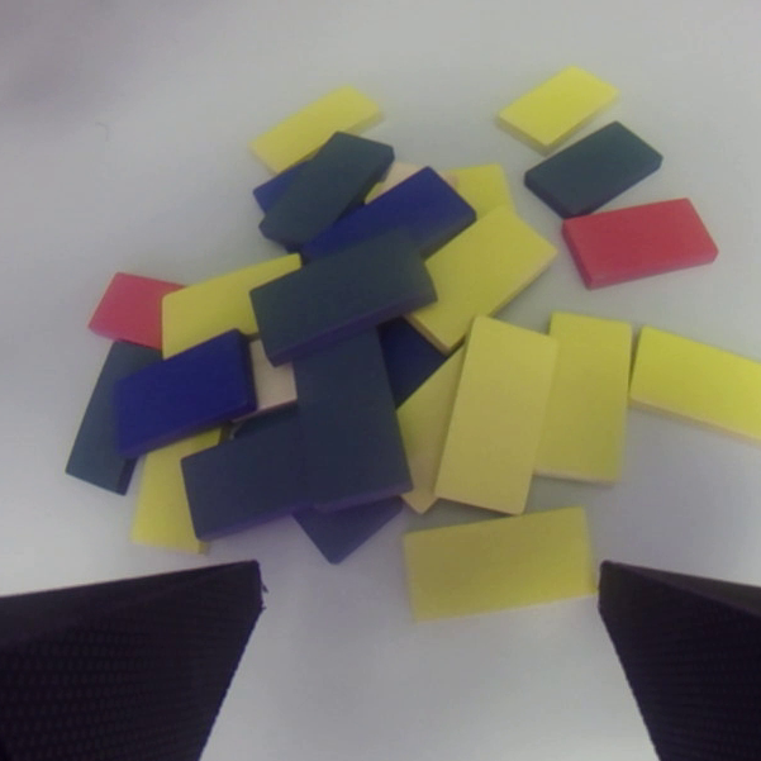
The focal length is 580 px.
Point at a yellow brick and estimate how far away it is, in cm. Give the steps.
Location: (513, 561)
Opposite edges: (408, 578), (592, 550)
Span in the image = √((592 − 408)² + (578 − 550)²) = 186 px
True span ≈ 4.2 cm
Depth = focal length × true span / span in the image = 580 × 4.2 / 186 = 13.1 cm
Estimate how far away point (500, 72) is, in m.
0.18
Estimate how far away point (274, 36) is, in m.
0.20
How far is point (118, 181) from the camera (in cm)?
18.1
